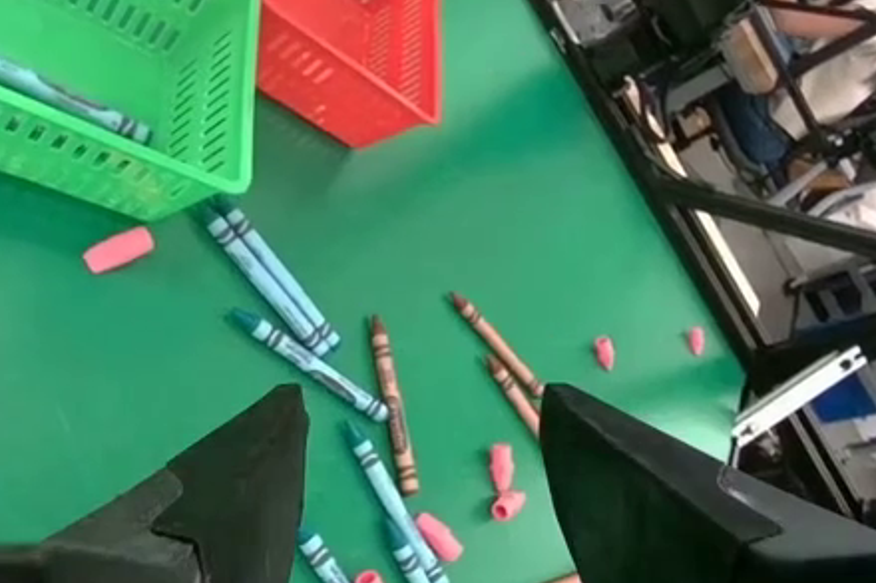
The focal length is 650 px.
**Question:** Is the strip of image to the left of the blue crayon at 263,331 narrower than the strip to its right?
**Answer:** yes

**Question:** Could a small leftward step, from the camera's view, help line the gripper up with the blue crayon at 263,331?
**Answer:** yes

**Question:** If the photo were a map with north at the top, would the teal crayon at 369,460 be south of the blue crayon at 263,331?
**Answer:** yes

